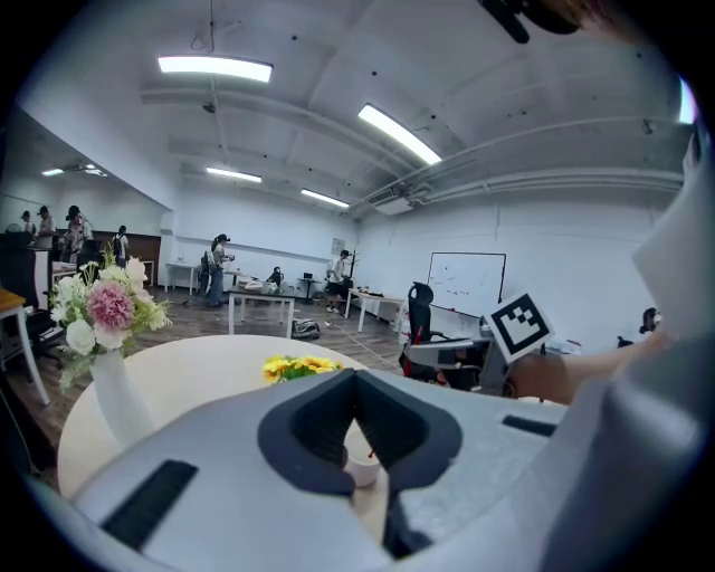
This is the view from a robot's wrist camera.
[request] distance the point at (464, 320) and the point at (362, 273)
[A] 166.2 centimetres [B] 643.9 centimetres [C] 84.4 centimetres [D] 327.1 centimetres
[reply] [D] 327.1 centimetres
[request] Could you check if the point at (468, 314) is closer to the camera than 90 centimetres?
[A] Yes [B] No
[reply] [B] No
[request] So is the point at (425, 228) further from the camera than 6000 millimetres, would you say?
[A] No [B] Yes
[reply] [A] No
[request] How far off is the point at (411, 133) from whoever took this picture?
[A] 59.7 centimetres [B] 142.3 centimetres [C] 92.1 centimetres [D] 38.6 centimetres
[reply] [B] 142.3 centimetres
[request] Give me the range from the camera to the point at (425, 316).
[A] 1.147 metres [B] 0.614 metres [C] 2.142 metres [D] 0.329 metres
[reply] [A] 1.147 metres
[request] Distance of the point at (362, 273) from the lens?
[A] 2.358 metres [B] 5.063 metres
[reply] [B] 5.063 metres
